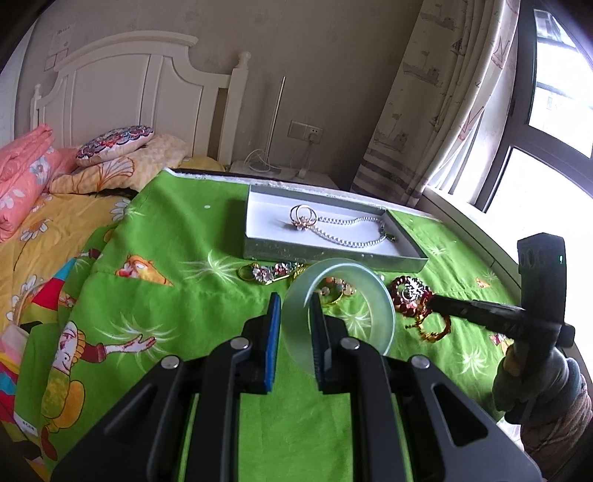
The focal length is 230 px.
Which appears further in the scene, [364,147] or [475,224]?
[364,147]

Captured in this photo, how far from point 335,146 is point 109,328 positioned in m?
1.216

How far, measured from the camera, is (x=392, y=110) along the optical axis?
0.802 m

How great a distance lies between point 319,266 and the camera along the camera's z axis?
0.448ft

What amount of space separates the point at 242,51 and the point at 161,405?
1202 mm

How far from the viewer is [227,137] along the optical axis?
0.979m

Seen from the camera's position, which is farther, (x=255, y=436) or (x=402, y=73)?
(x=402, y=73)

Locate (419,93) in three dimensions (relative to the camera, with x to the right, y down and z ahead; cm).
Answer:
(52.0, -63.2, 69.8)

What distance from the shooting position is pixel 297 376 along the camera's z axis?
16.9cm

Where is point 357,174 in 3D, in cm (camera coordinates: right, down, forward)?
(28.6, -32.0, 99.5)

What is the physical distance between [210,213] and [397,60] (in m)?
1.266

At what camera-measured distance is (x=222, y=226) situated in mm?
320

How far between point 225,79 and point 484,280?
121.0 centimetres

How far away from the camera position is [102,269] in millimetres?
190

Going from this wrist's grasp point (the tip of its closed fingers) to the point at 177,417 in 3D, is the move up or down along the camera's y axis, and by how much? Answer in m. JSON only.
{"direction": "down", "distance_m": 0.020}

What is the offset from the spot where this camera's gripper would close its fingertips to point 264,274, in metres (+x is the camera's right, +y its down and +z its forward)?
(-0.033, -0.001, 0.118)

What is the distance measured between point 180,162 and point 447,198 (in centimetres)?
109.7

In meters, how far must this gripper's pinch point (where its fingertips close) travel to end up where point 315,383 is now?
0.091

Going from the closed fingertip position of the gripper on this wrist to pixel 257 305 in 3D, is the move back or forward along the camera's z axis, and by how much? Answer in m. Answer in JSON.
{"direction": "forward", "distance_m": 0.091}

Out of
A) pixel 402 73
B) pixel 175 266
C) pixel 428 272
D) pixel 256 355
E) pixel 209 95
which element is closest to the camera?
pixel 256 355

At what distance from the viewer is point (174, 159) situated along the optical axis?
2.669 ft

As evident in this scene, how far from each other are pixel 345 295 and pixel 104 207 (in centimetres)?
75.3

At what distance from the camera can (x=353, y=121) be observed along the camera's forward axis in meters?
1.052

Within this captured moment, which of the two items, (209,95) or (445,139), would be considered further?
(209,95)

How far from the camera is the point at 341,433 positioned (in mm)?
130

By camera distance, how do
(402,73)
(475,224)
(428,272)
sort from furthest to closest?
(402,73), (475,224), (428,272)

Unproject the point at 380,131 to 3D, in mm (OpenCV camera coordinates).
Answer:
(375, -500, 874)
